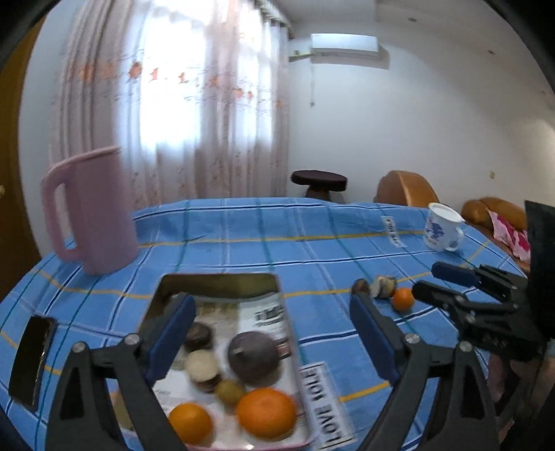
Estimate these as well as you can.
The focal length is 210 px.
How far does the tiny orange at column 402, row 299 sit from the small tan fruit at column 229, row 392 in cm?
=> approximately 24.1 centimetres
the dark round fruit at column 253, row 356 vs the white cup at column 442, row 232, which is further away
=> the white cup
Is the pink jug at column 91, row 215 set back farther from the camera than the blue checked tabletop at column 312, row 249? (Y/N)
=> N
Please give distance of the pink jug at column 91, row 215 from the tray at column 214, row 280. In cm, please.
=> approximately 24.1 centimetres
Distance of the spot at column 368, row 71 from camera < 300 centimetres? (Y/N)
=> Y
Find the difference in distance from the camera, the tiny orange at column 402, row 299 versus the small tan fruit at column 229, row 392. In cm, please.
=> approximately 10.4 centimetres
